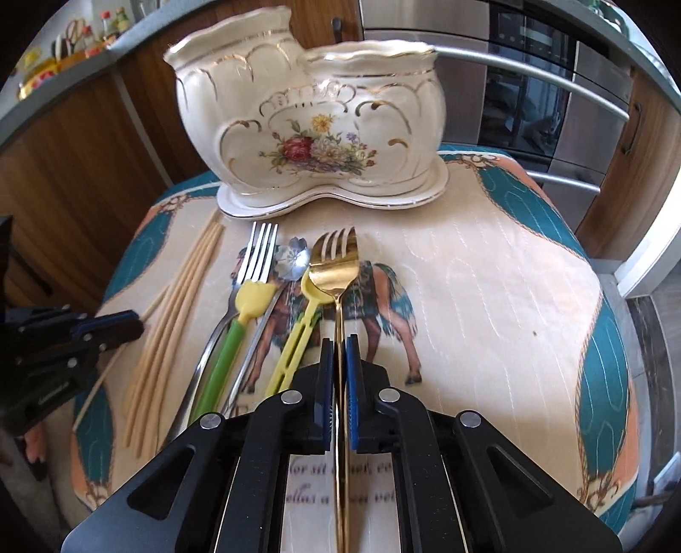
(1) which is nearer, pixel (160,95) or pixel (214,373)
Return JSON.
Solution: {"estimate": "pixel (214,373)"}
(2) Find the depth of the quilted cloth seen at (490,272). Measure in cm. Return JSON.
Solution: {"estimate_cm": 14.7}
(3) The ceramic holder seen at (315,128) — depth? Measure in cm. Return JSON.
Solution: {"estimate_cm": 12.9}
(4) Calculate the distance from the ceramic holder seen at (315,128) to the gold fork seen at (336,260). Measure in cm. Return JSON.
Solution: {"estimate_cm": 7.6}
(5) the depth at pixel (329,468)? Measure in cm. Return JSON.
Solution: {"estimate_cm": 10.0}
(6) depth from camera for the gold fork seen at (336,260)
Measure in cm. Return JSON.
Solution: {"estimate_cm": 14.0}
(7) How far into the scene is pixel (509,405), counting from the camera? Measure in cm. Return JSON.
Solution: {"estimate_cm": 10.1}
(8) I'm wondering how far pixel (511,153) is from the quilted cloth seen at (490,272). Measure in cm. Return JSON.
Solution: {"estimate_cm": 43.6}
